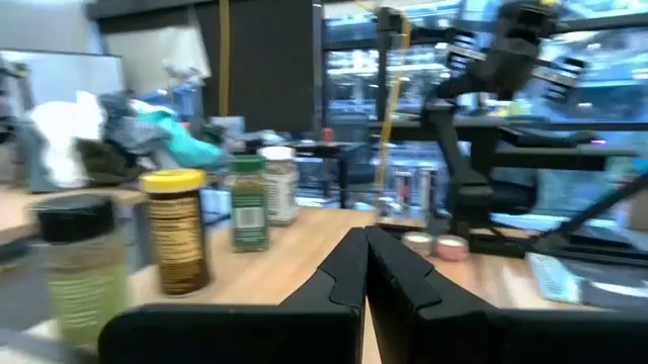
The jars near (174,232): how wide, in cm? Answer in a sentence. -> For the jars near (174,232), the width is 4.2 cm.
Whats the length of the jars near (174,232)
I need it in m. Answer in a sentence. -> At its longest, the jars near (174,232) measures roughly 0.110 m.
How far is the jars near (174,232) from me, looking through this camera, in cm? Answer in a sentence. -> Along the camera's viewing axis, the jars near (174,232) is 27.6 cm out.
